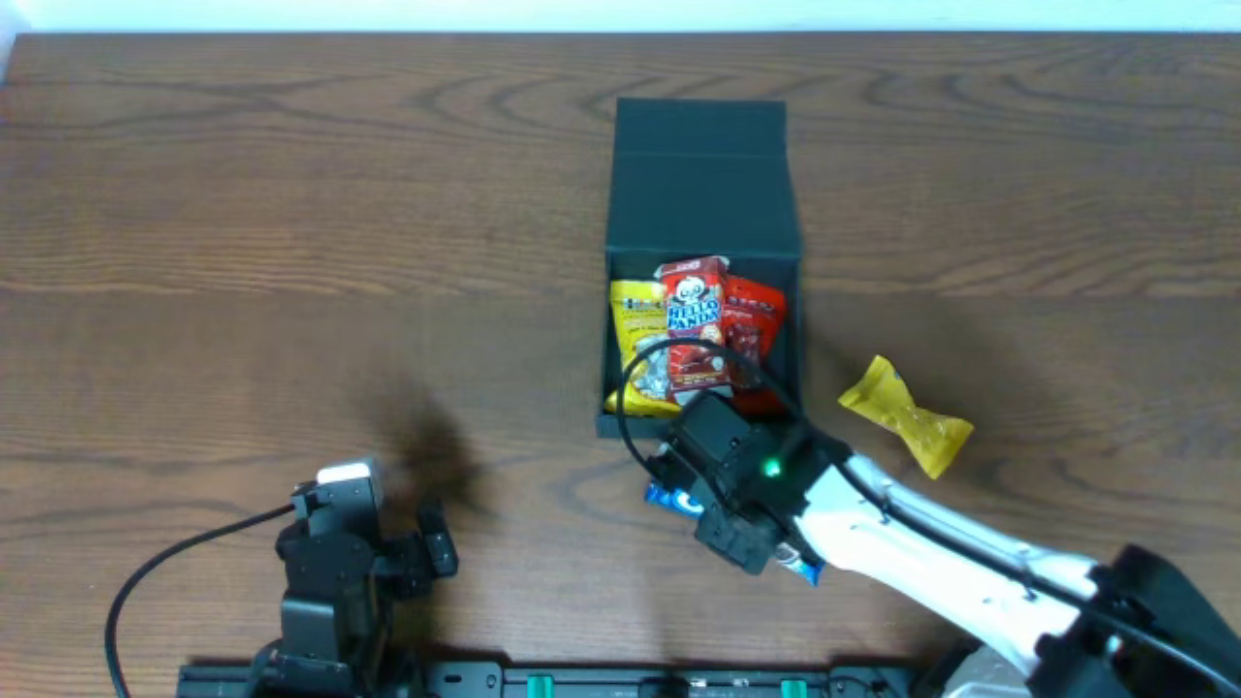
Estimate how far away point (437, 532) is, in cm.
73.1
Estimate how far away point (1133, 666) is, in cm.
46.9
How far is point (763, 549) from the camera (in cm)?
76.2
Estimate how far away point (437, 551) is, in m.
0.73
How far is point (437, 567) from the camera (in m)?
0.74
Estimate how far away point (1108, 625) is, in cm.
45.4
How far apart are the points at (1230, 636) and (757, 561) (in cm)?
37.8
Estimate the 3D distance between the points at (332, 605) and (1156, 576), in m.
0.47
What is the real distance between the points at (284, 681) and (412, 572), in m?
0.14
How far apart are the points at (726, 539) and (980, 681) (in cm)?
22.4
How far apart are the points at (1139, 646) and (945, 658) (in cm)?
24.9
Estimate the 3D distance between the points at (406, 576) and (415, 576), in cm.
0.8
